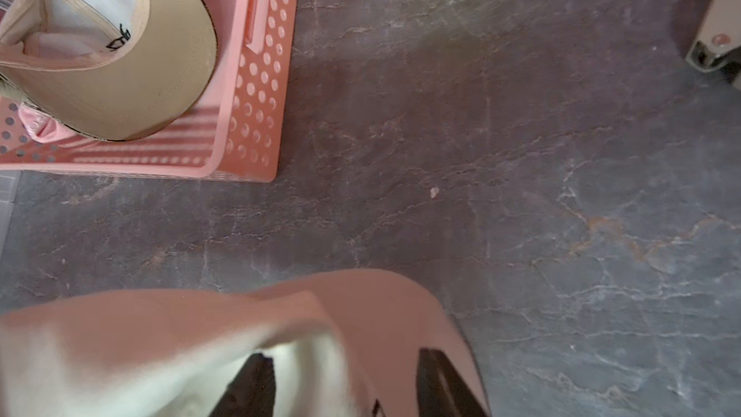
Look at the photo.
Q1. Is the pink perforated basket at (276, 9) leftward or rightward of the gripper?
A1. Left.

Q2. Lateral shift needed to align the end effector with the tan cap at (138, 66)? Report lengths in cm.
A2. Left: 20.2cm.

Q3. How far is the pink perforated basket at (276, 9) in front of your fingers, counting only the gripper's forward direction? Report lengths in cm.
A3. 26.7cm.

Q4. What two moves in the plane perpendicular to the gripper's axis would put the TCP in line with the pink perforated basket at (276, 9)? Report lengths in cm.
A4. Left: 5.6cm, up: 5.4cm.

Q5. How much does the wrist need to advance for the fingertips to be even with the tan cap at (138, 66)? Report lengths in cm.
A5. 30.3cm.

